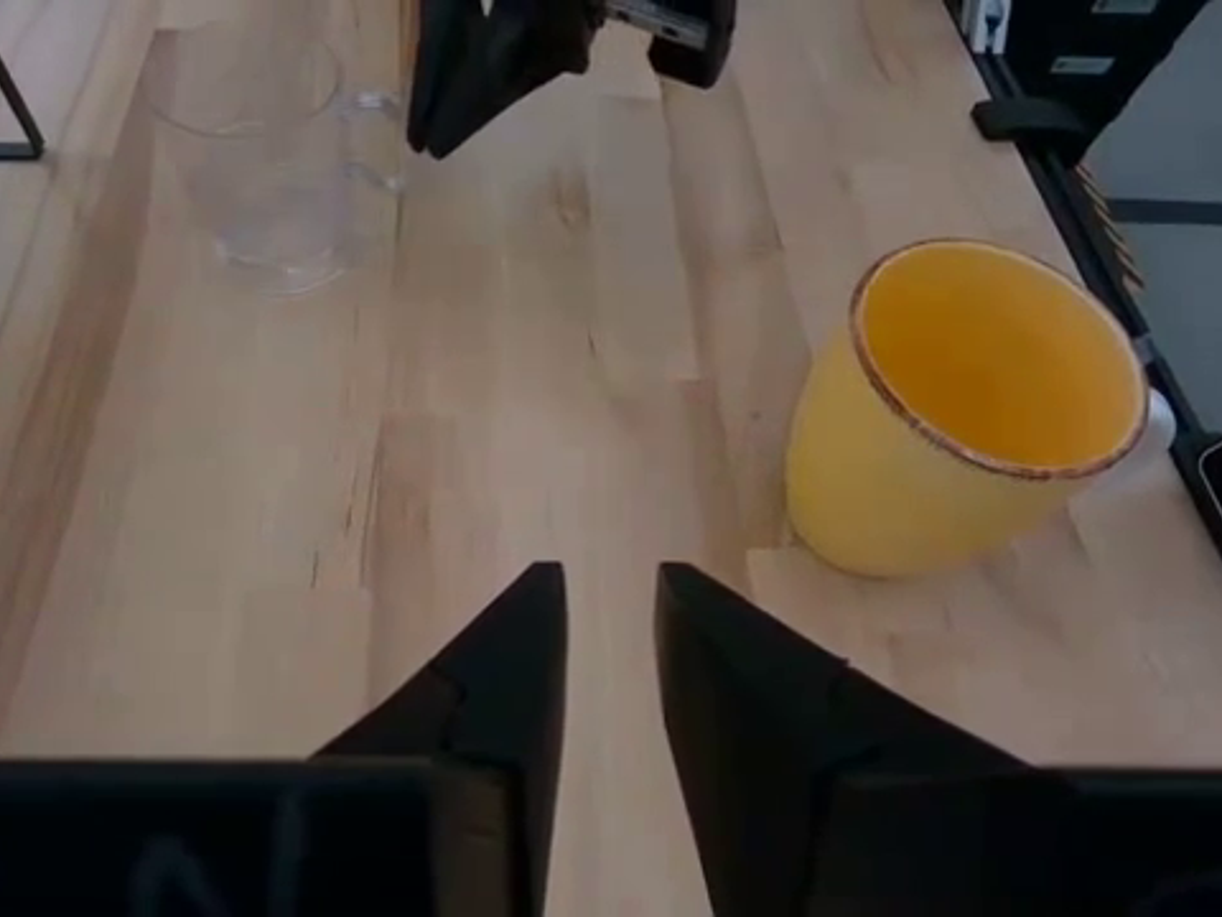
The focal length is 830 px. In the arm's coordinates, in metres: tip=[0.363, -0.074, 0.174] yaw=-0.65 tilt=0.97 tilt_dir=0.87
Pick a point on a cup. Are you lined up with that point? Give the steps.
Cup: pixel (981, 403)
Where the gripper would land, going straight down: (544, 864)
Offset right in the image ≈ 0.150 m
Offset up in the image ≈ 0.138 m
Image right, in the arm's axes = (cos(yaw), sin(yaw)) = (cos(-0.65), sin(-0.65)) = (0.796, -0.605)
Image up, in the arm's axes = (-sin(yaw), cos(yaw)) = (0.605, 0.796)
Move = offset right * image right + offset up * image up = 0.150 * (0.796, -0.605) + 0.138 * (0.605, 0.796) = (0.203, 0.019) m
Target = tip + move = (0.363, -0.074) + (0.203, 0.019) = (0.566, -0.055) m
Distance to move = sqrt(0.203^2 + 0.019^2) = 0.204 m
Lined up (within 0.02 m)? 0.204 >= 0.02, so no
